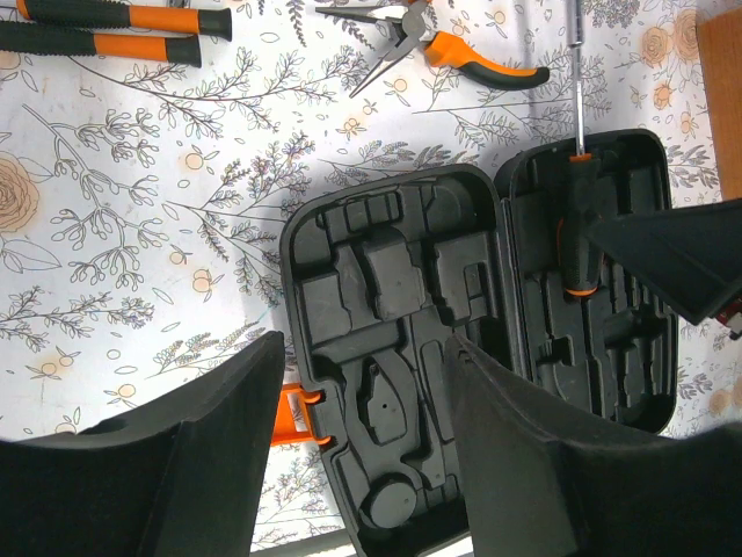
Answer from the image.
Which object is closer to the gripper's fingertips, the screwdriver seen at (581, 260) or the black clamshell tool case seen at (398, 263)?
The black clamshell tool case

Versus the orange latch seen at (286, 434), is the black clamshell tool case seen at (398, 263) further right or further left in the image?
Right

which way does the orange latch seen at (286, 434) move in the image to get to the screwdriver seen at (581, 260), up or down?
Up

